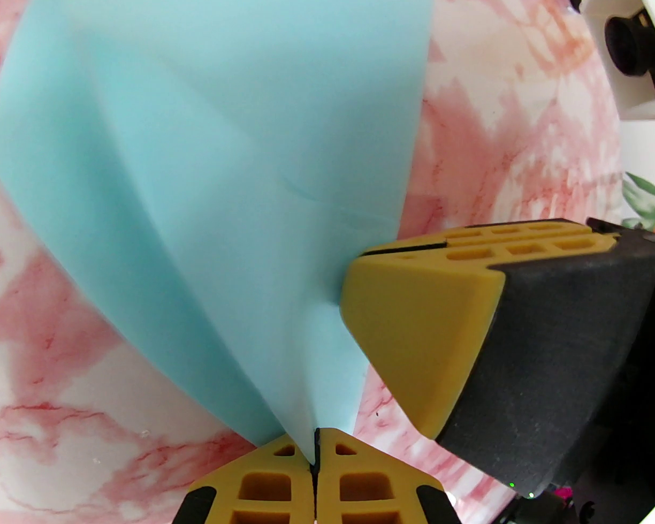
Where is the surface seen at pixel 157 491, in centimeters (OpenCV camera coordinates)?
(-4.2, 5.8, 6.9)

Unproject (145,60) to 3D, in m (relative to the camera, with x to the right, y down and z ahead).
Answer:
(-0.033, -0.038, 0.052)

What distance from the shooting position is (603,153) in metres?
0.26

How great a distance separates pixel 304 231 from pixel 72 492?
0.09 m

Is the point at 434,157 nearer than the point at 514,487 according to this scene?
No

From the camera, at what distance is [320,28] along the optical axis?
71 mm

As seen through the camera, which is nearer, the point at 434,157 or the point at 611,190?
the point at 434,157

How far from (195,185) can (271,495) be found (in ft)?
0.23

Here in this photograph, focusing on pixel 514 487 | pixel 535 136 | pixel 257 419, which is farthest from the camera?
pixel 535 136

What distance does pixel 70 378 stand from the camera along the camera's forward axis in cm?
5.5

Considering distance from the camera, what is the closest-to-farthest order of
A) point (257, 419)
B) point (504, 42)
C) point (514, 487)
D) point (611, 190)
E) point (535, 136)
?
point (514, 487) < point (257, 419) < point (504, 42) < point (535, 136) < point (611, 190)

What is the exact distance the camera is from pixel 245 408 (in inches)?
3.13

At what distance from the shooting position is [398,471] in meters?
0.07

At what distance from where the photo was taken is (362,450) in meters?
0.08

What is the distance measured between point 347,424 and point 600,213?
0.31m

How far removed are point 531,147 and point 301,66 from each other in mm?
123

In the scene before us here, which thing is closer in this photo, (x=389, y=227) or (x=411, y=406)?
(x=411, y=406)

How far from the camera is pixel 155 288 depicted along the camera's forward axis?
0.06 m

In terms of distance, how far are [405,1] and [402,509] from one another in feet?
0.42

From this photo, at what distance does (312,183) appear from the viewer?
79 mm

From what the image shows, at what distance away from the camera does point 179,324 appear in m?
0.07

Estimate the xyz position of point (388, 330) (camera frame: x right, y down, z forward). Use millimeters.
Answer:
(12, 14, 72)
